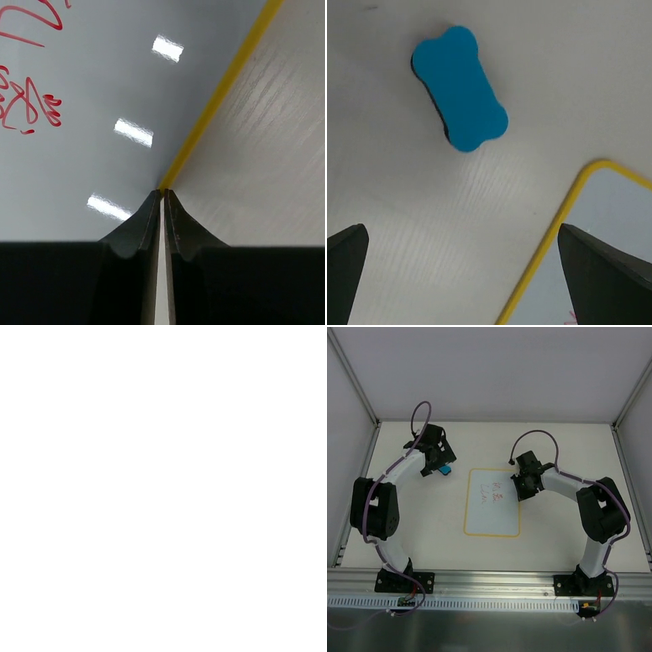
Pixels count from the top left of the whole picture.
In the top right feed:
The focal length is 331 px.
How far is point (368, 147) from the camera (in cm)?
21.3
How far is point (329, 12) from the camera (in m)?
0.187
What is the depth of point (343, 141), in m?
0.209
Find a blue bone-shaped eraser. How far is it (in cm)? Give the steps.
Location: (460, 87)
Edges: (436, 38), (487, 140)
Size in pixels = sqrt((487 - 436)^2 + (140 - 38)^2) = 114 px
Physical size: about 6.8 cm
Distance from the camera = focal length * physical size / size in pixels = 331 * 6.8 / 114 = 19.7 cm
